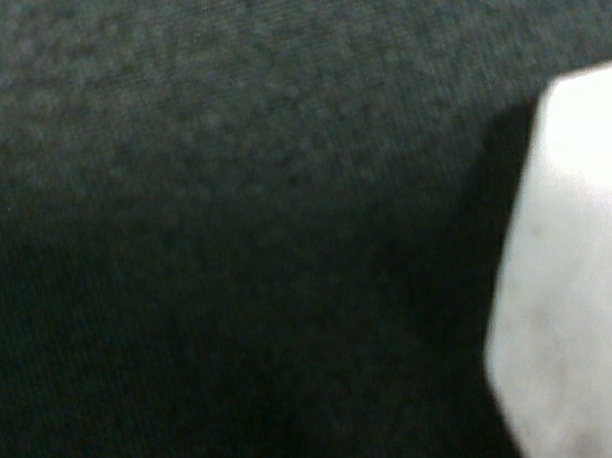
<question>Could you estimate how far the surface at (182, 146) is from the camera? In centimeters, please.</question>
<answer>4.9 centimeters.</answer>
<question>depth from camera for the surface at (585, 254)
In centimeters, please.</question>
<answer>4.0 centimeters.</answer>
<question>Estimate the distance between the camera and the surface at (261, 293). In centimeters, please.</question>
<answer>4.9 centimeters.</answer>
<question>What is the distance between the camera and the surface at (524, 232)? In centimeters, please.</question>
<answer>4.1 centimeters.</answer>
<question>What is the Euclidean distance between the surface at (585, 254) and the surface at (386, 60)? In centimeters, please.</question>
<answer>1.9 centimeters.</answer>
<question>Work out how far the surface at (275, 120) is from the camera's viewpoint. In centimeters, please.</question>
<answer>4.9 centimeters.</answer>
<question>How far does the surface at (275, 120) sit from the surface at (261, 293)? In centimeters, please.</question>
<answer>1.3 centimeters.</answer>
